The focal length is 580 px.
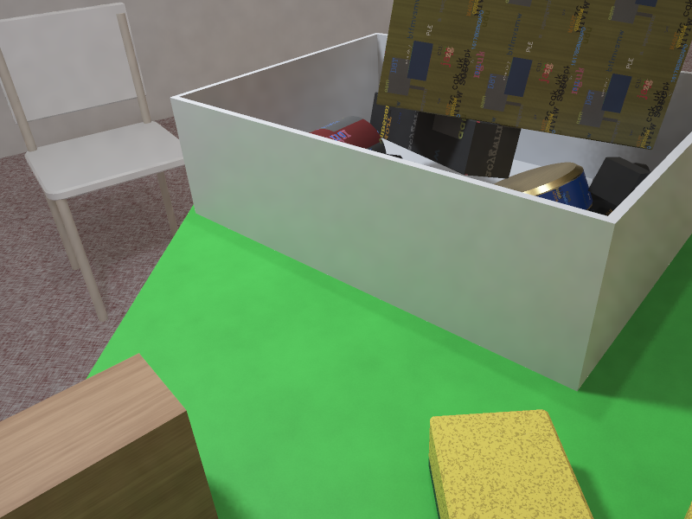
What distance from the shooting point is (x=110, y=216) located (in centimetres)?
244.8

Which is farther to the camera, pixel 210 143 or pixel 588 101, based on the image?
pixel 210 143

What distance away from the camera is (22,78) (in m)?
1.766

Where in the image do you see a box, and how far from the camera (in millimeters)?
(450, 139), 463 millimeters

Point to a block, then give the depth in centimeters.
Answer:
(617, 179), 41.1 centimeters

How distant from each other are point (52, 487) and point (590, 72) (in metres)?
0.419

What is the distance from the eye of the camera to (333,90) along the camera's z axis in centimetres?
67.7

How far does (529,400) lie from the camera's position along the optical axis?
356mm

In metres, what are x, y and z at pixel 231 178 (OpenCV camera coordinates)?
(-0.103, -0.073, 0.518)

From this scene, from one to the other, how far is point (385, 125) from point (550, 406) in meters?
0.325

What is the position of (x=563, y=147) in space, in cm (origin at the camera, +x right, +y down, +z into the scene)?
(22.9, -11.8, 60.7)

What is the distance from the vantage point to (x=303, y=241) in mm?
487

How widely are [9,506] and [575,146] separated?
0.567 metres

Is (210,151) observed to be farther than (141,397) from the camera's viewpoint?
Yes

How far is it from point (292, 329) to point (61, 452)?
0.205 metres

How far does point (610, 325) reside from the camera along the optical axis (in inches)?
14.59

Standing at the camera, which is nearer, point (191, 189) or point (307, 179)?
point (307, 179)

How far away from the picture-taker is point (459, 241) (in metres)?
0.370

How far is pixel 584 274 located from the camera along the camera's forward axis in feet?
1.050
